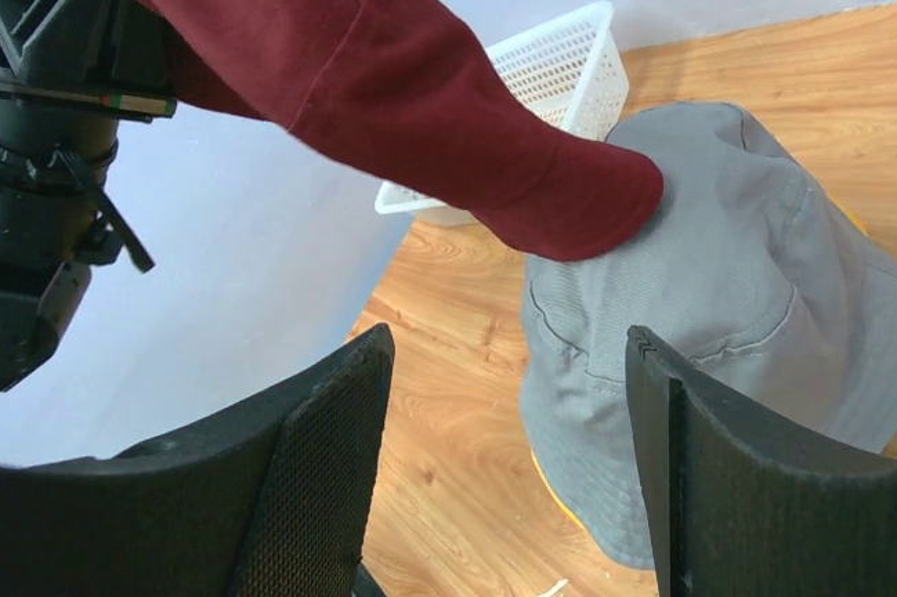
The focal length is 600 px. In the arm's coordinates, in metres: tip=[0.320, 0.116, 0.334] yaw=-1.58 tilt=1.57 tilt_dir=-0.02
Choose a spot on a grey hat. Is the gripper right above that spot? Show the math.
Grey hat: pixel (749, 272)
Spot straight below the gripper: (868, 581)
Offset right in the image ≈ 0.039 m, after correcting for the viewing angle (in raw pixels, the point is left of the landing spot)
Offset up in the image ≈ 0.060 m
Image right, in the arm's axes = (cos(yaw), sin(yaw)) = (cos(-1.58), sin(-1.58)) = (-0.009, -1.000)
Image up, in the arm's axes = (-sin(yaw), cos(yaw)) = (1.000, -0.009)
Move = offset right · image right + offset up · image up = 0.039 · (-0.009, -1.000) + 0.060 · (1.000, -0.009) = (0.060, -0.040) m
New position = tip + move = (0.320, 0.116) + (0.060, -0.040) = (0.380, 0.076) m
Distance to move = √(0.060² + (-0.040)²) = 0.072 m
Lined up (within 0.02 m)? 0.072 ≥ 0.02, so no
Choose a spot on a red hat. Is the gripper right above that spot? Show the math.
Red hat: pixel (318, 44)
Spot straight below the gripper: (868, 581)
Offset right in the image ≈ -0.027 m
Offset up in the image ≈ 0.084 m
Image right, in the arm's axes = (cos(yaw), sin(yaw)) = (cos(-1.58), sin(-1.58)) = (-0.009, -1.000)
Image up, in the arm's axes = (-sin(yaw), cos(yaw)) = (1.000, -0.009)
Move = offset right · image right + offset up · image up = -0.027 · (-0.009, -1.000) + 0.084 · (1.000, -0.009) = (0.084, 0.026) m
New position = tip + move = (0.320, 0.116) + (0.084, 0.026) = (0.404, 0.142) m
Distance to move = √(0.084² + 0.026²) = 0.088 m
Lined up (within 0.02 m)? 0.088 ≥ 0.02, so no
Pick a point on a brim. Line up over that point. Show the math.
Brim: pixel (590, 202)
Spot straight below the gripper: (868, 581)
Offset right in the image ≈ 0.002 m
Offset up in the image ≈ 0.082 m
Image right, in the arm's axes = (cos(yaw), sin(yaw)) = (cos(-1.58), sin(-1.58)) = (-0.009, -1.000)
Image up, in the arm's axes = (-sin(yaw), cos(yaw)) = (1.000, -0.009)
Move = offset right · image right + offset up · image up = 0.002 · (-0.009, -1.000) + 0.082 · (1.000, -0.009) = (0.082, -0.003) m
New position = tip + move = (0.320, 0.116) + (0.082, -0.003) = (0.402, 0.113) m
Distance to move = √(0.082² + (-0.003)²) = 0.082 m
Lined up before the move (within 0.02 m)? 0.082 ≥ 0.02, so no
